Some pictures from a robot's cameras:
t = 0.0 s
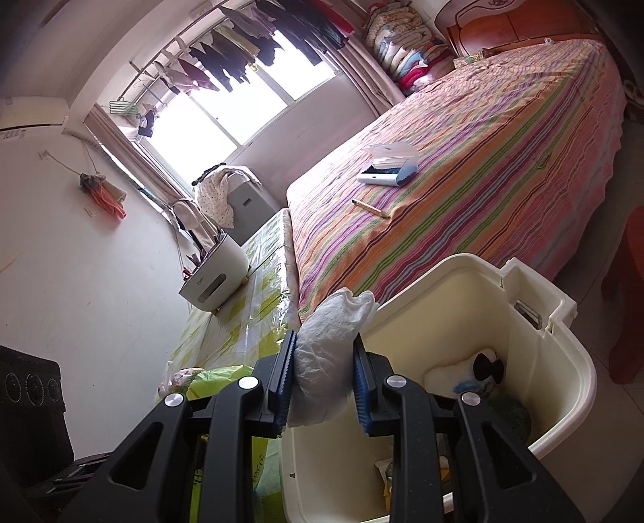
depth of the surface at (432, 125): Close to 49.8 centimeters.
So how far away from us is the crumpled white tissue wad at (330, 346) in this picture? That's 10.2 centimeters.
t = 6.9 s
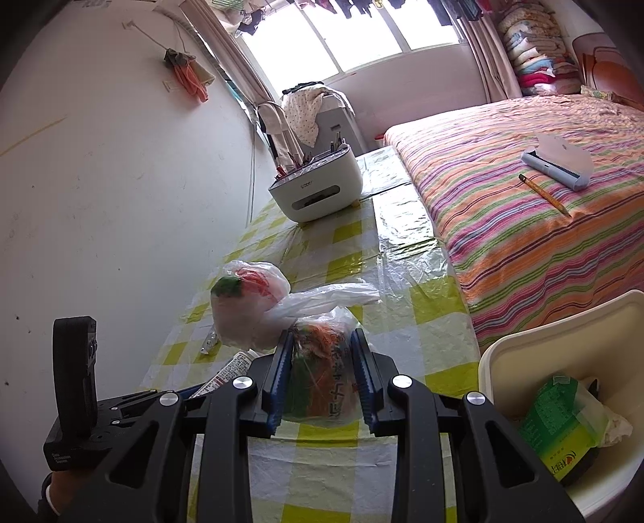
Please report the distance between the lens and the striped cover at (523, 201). 25.9 centimeters.
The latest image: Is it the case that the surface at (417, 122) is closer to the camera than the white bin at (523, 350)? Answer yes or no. no
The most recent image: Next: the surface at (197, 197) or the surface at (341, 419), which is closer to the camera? The nearer one is the surface at (341, 419).
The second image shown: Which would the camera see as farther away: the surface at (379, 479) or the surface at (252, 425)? I think the surface at (379, 479).
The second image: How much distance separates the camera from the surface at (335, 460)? The camera is 15.4 centimeters from the surface at (335, 460).
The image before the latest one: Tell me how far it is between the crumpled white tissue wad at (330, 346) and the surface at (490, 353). Around 23.7 centimeters.
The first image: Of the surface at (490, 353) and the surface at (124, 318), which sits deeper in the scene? The surface at (124, 318) is further.
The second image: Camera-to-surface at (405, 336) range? Somewhere near 22.2 centimeters.
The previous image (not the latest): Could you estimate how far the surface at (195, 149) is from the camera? The camera is 228.6 centimeters from the surface at (195, 149).
